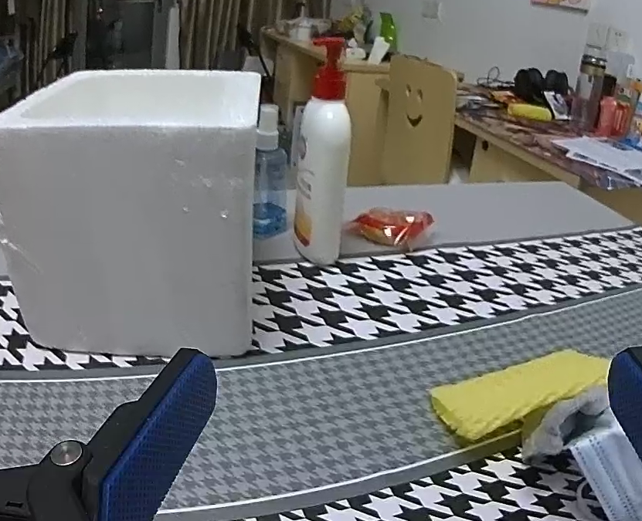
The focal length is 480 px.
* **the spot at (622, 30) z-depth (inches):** 44
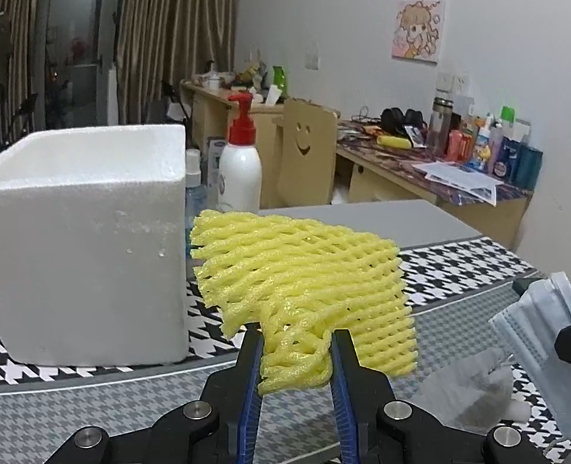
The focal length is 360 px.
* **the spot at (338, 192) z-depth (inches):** 49
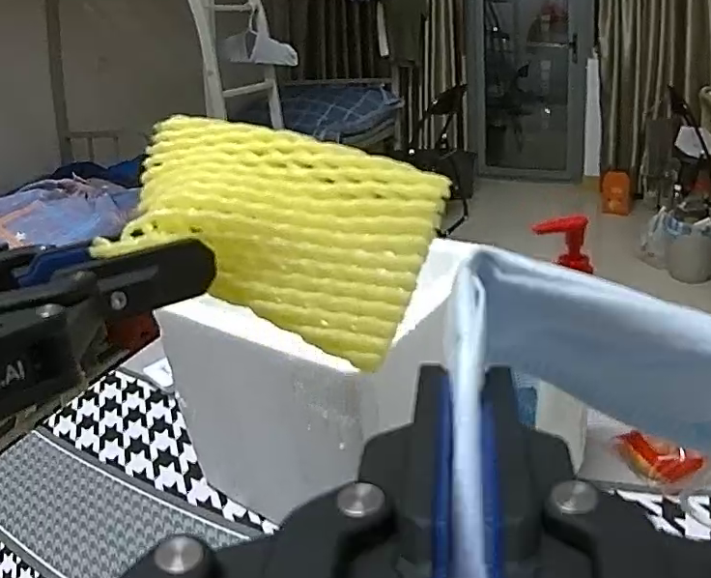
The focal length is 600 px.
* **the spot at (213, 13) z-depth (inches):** 73
